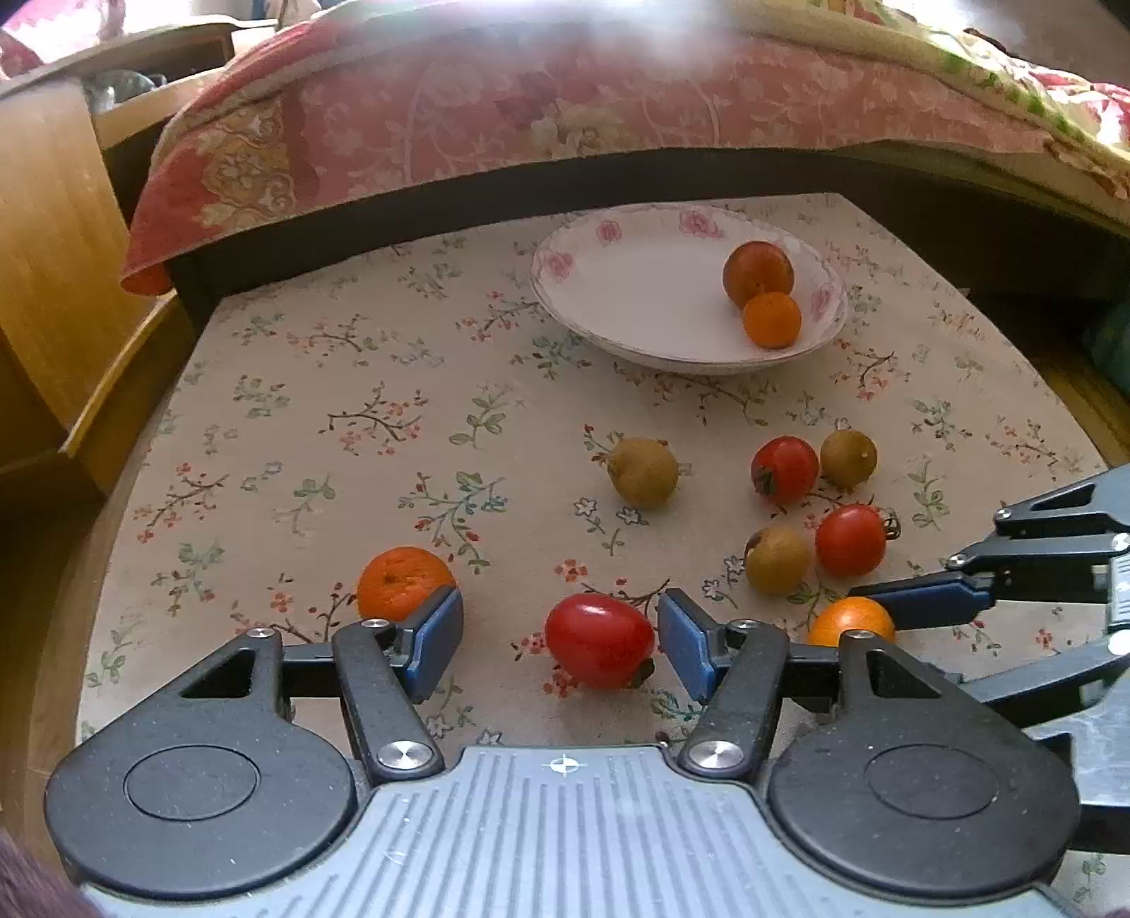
Q1. Should I tell a person facing the camera to turn to their right from the red tomato at (598, 635) to find the smaller orange fruit at (397, 578)?
A1. yes

Q2. The gripper is over the smaller orange fruit at (397, 578) and must go to the red tomato at (598, 635). Which way across the image should it move, left or right?
A2. right

